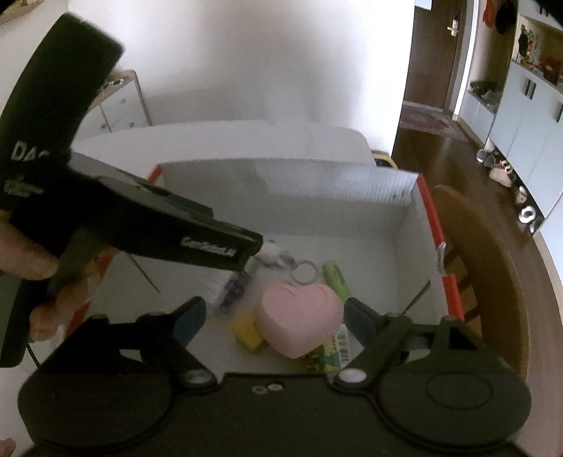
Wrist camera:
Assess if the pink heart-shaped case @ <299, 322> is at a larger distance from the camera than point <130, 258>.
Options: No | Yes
No
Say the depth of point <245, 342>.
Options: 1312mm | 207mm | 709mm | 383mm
207mm
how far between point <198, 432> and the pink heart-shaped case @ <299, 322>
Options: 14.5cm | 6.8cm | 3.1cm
14.5cm
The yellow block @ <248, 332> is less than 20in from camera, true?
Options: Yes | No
Yes
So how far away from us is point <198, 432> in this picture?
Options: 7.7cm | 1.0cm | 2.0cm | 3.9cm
3.9cm
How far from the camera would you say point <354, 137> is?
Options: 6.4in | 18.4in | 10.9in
18.4in
